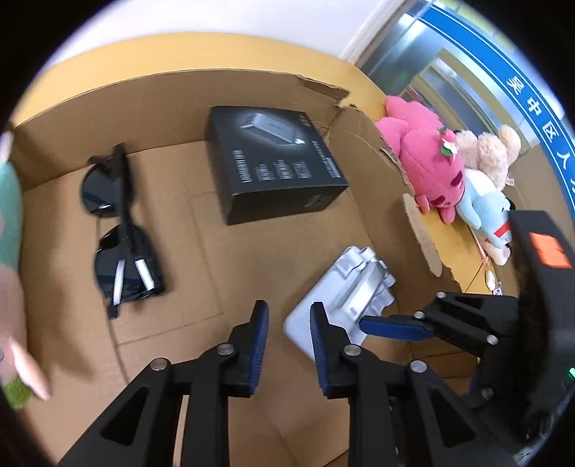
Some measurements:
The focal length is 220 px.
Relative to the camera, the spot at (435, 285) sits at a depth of 17.5 centimeters.
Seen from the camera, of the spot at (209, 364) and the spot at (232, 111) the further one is the spot at (232, 111).
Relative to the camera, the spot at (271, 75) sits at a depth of 15.7 centimeters.
